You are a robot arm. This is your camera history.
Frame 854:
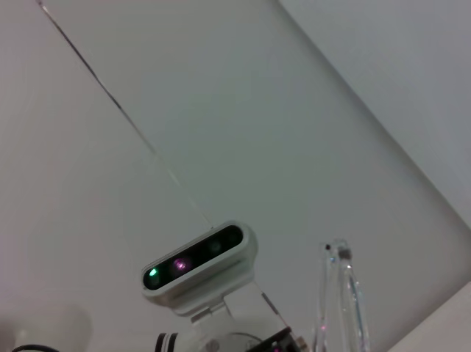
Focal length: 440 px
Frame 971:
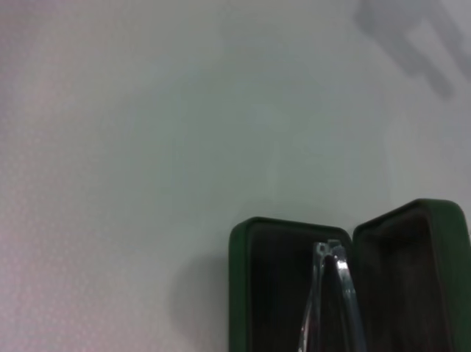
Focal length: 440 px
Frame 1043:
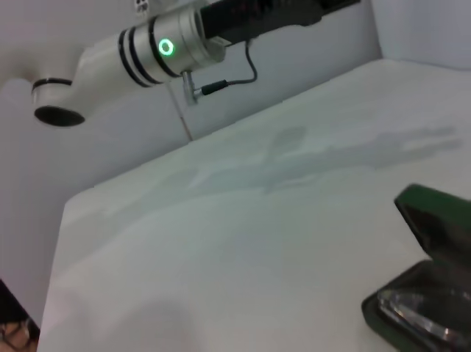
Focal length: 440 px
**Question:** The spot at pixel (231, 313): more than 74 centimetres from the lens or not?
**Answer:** no

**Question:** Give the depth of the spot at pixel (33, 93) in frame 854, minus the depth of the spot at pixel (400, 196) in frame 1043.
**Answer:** 45.0 centimetres

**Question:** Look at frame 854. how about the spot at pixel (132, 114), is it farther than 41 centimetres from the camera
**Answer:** yes

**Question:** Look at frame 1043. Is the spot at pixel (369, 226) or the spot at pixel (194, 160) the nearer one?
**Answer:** the spot at pixel (369, 226)

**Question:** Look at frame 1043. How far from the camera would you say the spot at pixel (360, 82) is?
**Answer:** 72.4 centimetres

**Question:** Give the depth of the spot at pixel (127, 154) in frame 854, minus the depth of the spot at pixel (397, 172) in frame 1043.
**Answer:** 28.9 centimetres

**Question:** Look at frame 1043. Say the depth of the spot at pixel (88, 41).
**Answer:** 64.2 centimetres

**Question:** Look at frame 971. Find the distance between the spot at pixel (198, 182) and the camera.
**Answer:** 22.0 centimetres

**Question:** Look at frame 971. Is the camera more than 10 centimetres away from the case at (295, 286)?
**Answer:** yes

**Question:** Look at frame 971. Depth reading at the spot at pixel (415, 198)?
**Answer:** 27.9 centimetres

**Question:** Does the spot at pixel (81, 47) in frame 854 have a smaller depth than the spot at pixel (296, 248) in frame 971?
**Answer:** no

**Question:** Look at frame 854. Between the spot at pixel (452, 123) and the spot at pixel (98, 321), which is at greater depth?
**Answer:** the spot at pixel (98, 321)

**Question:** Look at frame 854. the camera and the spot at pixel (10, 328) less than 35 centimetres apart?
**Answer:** no

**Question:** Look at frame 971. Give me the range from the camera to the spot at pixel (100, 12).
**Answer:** 22.5 centimetres

